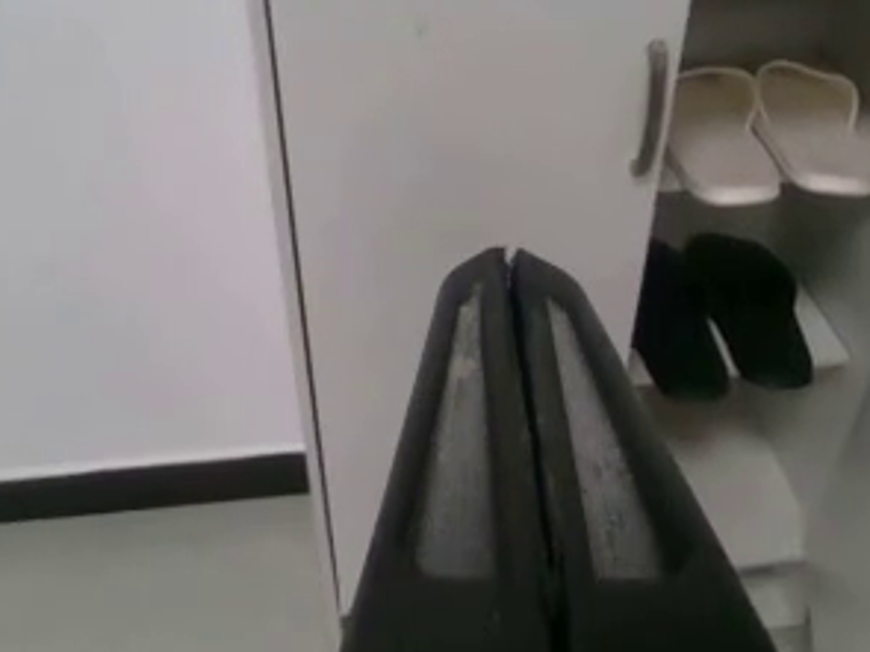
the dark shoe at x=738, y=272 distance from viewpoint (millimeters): 861
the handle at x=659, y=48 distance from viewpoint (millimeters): 515
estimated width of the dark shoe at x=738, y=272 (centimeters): 8
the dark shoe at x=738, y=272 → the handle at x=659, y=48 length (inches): 15
